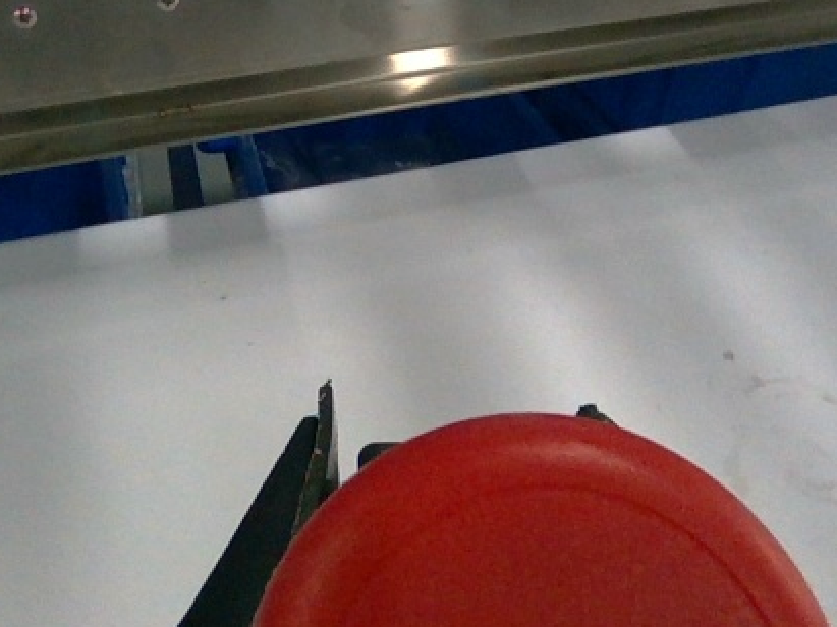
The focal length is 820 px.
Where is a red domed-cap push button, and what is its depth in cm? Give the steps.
Pixel: (532, 575)
Opposite edges: (275, 576), (799, 576)
Span in pixels = 799 - 275 = 524 px
Physical span ~ 3.9 cm
Depth = focal length * physical span / span in pixels = 820 * 3.9 / 524 = 6.1 cm
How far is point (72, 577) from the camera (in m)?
0.325
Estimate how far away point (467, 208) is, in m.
0.469
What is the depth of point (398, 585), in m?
0.060
